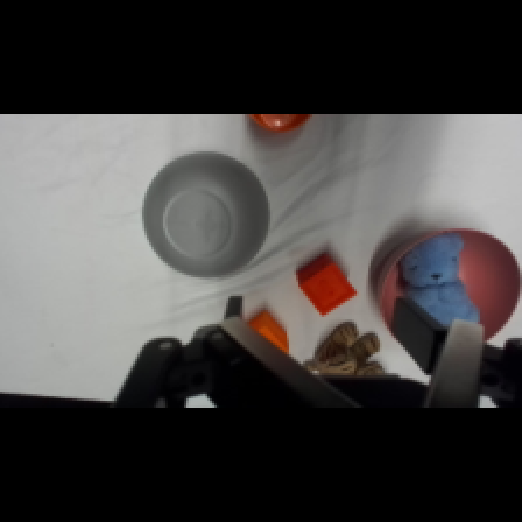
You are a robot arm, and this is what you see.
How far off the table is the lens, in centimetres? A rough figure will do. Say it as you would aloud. forty-one centimetres
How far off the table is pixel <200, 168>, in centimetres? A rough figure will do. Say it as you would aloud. four centimetres
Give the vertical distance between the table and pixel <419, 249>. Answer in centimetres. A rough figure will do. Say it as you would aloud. five centimetres
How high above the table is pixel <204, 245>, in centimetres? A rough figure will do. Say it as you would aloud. six centimetres
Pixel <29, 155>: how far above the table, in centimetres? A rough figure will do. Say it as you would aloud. zero centimetres
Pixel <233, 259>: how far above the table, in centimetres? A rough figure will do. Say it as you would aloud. five centimetres
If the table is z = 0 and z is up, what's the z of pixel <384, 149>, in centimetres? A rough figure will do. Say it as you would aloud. zero centimetres
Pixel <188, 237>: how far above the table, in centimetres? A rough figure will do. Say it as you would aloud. six centimetres
